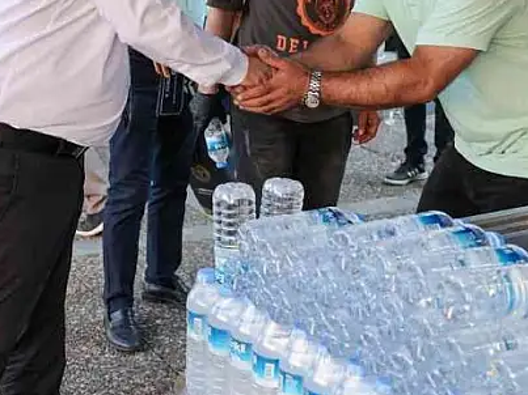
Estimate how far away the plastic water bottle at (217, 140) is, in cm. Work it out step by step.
Endpoints: (214, 118), (220, 168)
Actual size: about 23.1 cm
Apparent size = sqrt((220 - 214)^2 + (168 - 118)^2) = 50 px
Focal length: about 1070 px
Depth = focal length * actual size / apparent size = 1070 * 23.1 / 50 = 494.3 cm
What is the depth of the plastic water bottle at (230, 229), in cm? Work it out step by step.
Endpoints: (231, 181), (231, 281)
Actual size: about 27.1 cm
Apparent size = 281 - 181 = 100 px
Depth = focal length * actual size / apparent size = 1070 * 27.1 / 100 = 290.0 cm
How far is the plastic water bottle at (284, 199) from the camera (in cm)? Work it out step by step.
Endpoints: (260, 197), (304, 197)
Actual size: about 11.5 cm
Apparent size = 304 - 260 = 44 px
Depth = focal length * actual size / apparent size = 1070 * 11.5 / 44 = 279.7 cm
